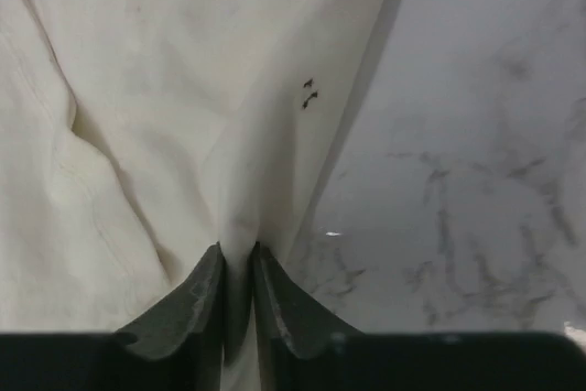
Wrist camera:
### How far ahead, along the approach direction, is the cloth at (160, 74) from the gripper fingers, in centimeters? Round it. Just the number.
6

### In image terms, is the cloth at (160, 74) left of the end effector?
Yep.

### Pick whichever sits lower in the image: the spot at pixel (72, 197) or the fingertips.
The fingertips.

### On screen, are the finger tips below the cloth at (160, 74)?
Yep.

